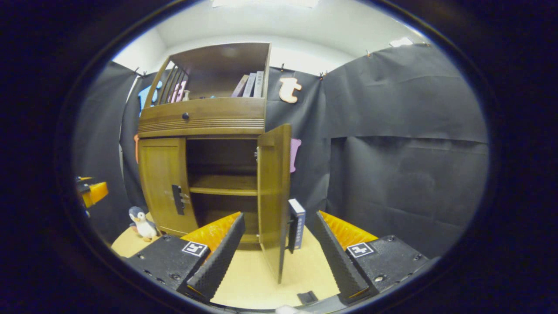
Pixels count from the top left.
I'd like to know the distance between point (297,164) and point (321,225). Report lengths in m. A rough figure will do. 0.99
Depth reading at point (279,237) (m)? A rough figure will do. 0.22
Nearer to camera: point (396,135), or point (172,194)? point (172,194)
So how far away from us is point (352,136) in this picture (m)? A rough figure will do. 0.83
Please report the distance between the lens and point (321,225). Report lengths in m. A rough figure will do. 0.12
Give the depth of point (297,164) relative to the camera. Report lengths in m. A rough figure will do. 1.11
